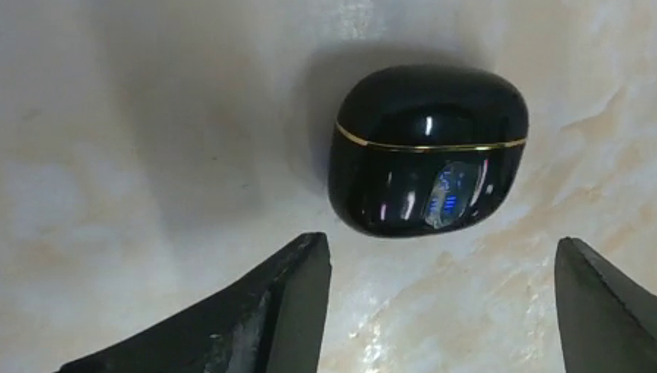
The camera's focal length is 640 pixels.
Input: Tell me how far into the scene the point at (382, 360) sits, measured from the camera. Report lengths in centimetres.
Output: 20.5 centimeters.
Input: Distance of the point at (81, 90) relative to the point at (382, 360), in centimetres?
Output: roughly 12.1 centimeters
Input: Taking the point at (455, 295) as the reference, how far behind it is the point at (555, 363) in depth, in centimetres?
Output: 4.0 centimeters farther.
